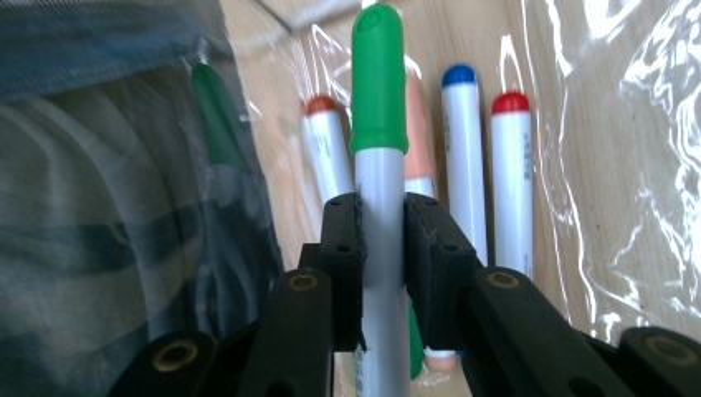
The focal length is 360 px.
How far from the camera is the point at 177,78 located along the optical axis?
9.69 inches

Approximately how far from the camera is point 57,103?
8.07 inches

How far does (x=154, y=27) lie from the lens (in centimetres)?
23.5

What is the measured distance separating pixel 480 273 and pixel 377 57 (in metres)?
0.074

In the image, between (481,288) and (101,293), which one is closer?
(481,288)

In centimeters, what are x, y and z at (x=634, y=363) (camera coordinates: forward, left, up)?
(5.5, -4.4, -2.5)

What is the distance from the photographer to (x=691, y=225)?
0.140 m

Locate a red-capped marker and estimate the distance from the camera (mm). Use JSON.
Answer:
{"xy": [513, 157], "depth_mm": 143}

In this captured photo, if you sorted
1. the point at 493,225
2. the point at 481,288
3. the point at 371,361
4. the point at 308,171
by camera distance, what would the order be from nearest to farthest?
the point at 481,288, the point at 371,361, the point at 493,225, the point at 308,171

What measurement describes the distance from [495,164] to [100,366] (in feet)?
0.723

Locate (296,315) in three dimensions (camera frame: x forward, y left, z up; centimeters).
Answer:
(6.3, 0.9, -2.1)

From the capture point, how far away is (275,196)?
0.192m

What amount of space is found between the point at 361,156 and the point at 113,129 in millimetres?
176

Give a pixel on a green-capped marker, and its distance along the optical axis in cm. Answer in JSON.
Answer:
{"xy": [379, 123], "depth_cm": 11.2}

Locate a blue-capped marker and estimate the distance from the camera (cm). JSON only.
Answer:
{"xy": [460, 148], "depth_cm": 15.2}

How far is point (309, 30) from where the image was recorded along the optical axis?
179 mm

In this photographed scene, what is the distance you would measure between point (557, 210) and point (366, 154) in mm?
95

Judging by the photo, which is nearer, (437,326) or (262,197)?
(437,326)

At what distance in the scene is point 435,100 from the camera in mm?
164

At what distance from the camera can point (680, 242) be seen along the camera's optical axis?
141 mm
